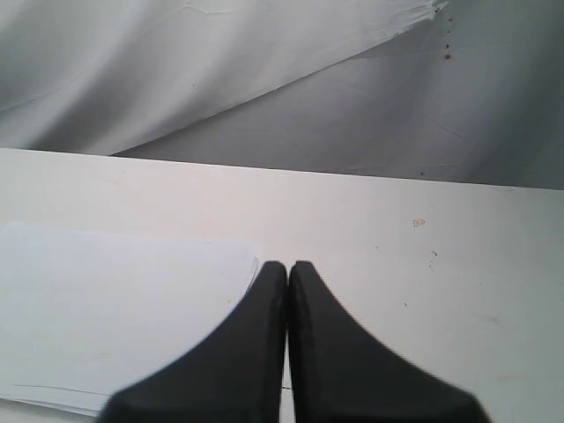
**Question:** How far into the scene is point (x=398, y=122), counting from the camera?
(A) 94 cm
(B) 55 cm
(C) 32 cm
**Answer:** A

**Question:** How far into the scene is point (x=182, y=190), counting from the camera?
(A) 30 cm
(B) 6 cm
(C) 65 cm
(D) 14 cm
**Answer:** C

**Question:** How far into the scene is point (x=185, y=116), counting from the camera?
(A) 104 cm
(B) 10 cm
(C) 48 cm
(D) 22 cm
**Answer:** A

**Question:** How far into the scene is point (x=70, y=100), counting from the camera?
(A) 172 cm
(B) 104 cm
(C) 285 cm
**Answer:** B

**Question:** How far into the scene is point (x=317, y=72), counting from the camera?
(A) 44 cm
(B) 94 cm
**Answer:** B

